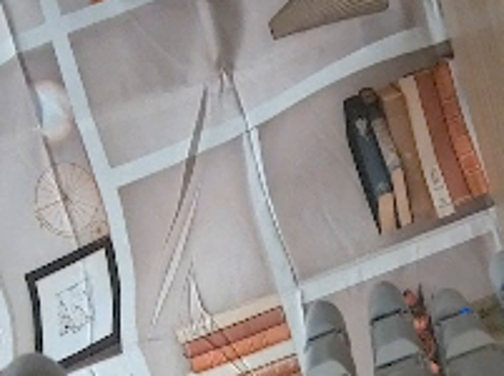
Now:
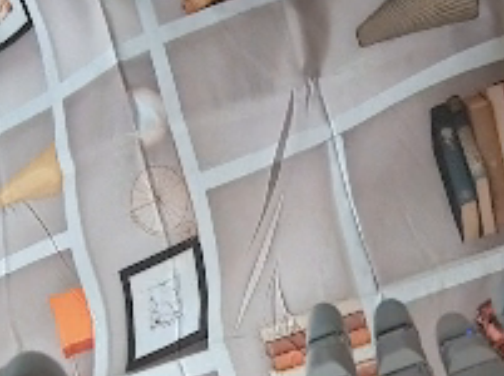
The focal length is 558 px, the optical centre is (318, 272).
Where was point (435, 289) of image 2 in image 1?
[353, 282]
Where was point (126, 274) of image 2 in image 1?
[33, 278]
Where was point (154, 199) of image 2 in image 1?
[61, 197]
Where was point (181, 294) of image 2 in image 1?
[93, 297]
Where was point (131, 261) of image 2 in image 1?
[38, 264]
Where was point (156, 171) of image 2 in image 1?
[63, 169]
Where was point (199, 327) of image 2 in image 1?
[111, 331]
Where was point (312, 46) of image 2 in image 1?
[224, 38]
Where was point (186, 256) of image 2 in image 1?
[98, 257]
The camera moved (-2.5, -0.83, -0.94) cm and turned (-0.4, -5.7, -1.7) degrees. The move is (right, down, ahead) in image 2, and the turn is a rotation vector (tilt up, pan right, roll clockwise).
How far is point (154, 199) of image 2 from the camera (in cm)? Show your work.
In image 1: (61, 197)
Lens distortion: small, but non-square pixels can throw off triangulation
Depth ≈ 59.1 cm
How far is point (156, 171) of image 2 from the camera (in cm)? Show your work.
In image 1: (63, 169)
Lens distortion: small, but non-square pixels can throw off triangulation
Depth ≈ 59.0 cm
